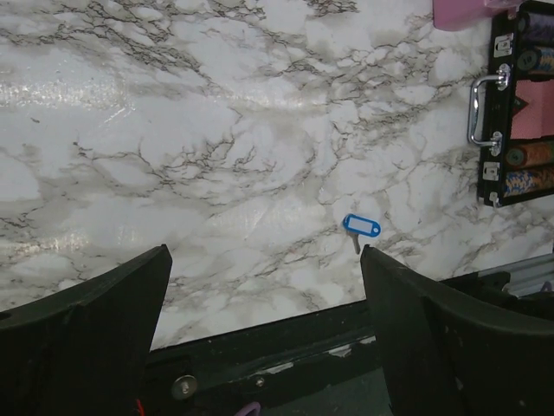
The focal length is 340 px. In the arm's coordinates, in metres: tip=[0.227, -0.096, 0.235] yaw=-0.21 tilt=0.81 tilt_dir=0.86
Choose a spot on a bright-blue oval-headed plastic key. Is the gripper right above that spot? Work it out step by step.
Bright-blue oval-headed plastic key: pixel (357, 224)
Spot straight below the gripper: (174, 194)
Error right in the picture: about 0.228 m
Error up in the picture: about -0.052 m
Picture right, in the arm's axes = (cos(yaw), sin(yaw)) = (cos(-0.21), sin(-0.21)) = (0.978, -0.208)
Picture up, in the arm's axes = (-sin(yaw), cos(yaw)) = (0.208, 0.978)
Move = error right * picture right + error up * picture up = 0.228 * (0.978, -0.208) + (-0.052) * (0.208, 0.978) = (0.212, -0.098) m
Target = tip + move = (0.227, -0.096) + (0.212, -0.098) = (0.439, -0.194) m
Distance to move = sqrt(0.212^2 + (-0.098)^2) = 0.234 m
Lined up (within 0.02 m)? 0.234 >= 0.02, so no
